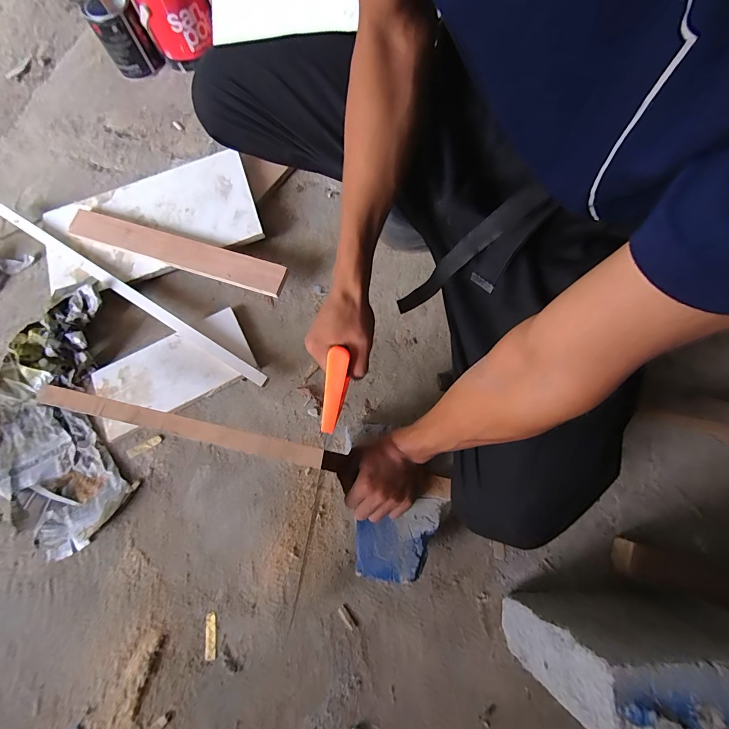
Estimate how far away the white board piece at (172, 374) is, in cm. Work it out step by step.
Edges: (101, 424), (251, 350)
Real size ≈ 29.6 cm
Apparent size = √((251 − 101)² + (424 − 350)²) = 167 px
Focal length ≈ 350 px
Depth = focal length × real size / apparent size = 350 × 29.6 / 167 = 62.0 cm
